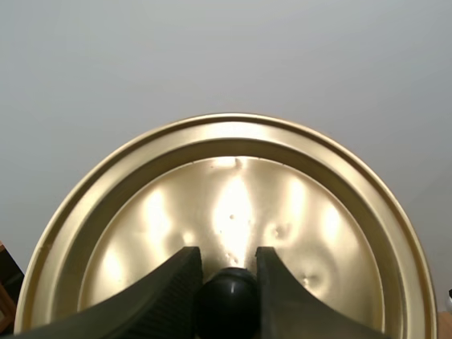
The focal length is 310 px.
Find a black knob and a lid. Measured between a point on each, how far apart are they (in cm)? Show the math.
Black knob: pixel (227, 312), depth ~ 11.0 cm
Lid: pixel (227, 184), depth ~ 15.0 cm
Gap across the image ~ 4.5 cm
Depth gap = 15.0 - 11.0 = 4.0 cm
Distance = sqrt(gap across the image**2 + depth gap**2) = sqrt(4.5**2 + 4.0**2) = 6.0 cm
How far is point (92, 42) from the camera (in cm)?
40.4
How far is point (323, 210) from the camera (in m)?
0.15
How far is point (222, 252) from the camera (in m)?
0.14
